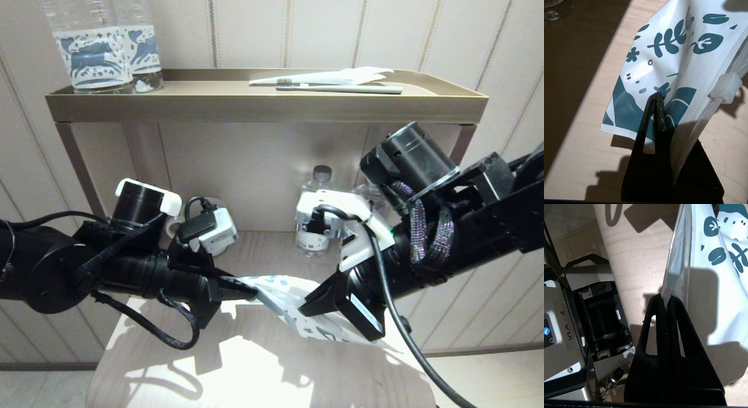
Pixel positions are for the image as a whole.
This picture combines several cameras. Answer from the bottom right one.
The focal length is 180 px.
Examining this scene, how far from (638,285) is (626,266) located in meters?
0.032

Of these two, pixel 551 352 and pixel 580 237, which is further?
pixel 580 237

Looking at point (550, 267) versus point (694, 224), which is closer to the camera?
point (694, 224)

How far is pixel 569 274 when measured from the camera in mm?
837

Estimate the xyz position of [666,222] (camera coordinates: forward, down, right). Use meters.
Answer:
(0.248, -0.113, 0.027)

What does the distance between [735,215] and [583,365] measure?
0.374m

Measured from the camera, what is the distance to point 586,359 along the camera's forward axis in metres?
0.412

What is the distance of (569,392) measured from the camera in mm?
373

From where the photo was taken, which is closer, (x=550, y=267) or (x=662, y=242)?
(x=662, y=242)

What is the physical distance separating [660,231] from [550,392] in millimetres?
383

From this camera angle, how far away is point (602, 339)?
0.861 m

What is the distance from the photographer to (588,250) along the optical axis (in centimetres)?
112.1

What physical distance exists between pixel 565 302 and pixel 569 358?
12.2cm

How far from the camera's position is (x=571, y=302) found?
0.420 meters

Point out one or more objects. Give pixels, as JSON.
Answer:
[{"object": "bag", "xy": [730, 289]}]

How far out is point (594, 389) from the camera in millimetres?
398

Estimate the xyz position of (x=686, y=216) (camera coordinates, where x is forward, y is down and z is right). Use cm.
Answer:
(13.9, -6.8, 3.1)

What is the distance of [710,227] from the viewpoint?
139 millimetres
